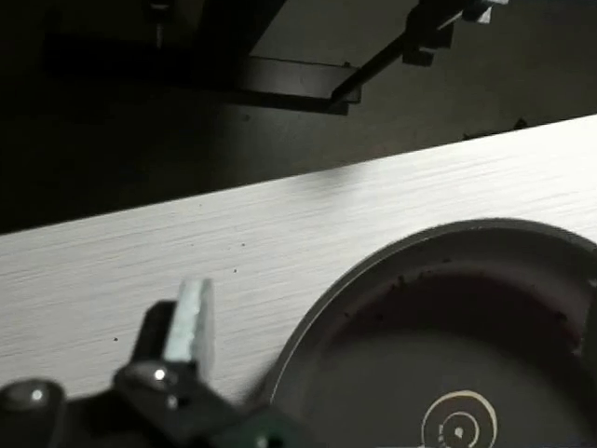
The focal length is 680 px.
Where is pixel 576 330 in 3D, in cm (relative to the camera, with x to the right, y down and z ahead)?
(19.1, 7.3, 48.1)

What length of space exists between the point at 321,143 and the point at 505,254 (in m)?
0.882

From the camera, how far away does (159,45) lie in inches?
48.48

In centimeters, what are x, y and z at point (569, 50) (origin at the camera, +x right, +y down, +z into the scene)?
(55.0, -35.3, 141.9)

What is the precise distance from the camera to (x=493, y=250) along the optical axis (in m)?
0.456

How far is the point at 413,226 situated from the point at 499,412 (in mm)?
146

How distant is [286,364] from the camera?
436mm

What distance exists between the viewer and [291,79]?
123.5cm

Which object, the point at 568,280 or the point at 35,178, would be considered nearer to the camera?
the point at 568,280

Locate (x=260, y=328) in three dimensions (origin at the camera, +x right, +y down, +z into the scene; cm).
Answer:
(-2.6, 7.1, 46.0)

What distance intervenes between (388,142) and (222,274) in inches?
36.86

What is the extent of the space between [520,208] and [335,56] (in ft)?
2.933

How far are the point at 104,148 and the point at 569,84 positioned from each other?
3.067 feet

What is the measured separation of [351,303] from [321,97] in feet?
2.748

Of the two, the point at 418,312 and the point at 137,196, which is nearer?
the point at 418,312

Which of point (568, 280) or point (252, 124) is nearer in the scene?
point (568, 280)

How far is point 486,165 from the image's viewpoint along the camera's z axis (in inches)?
19.41

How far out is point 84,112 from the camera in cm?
123.6

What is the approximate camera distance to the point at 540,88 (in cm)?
140.6

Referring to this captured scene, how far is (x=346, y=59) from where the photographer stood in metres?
1.333

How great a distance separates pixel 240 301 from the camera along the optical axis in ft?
1.503
